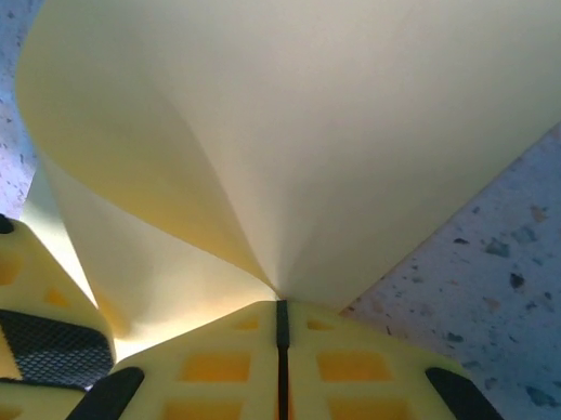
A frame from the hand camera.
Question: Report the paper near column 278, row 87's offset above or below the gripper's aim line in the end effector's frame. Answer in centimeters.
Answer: 5.1 centimetres up

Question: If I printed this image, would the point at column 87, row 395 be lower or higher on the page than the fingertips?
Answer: lower

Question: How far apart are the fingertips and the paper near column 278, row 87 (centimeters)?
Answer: around 5.1 centimetres

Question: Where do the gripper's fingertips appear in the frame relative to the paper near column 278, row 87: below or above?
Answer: below

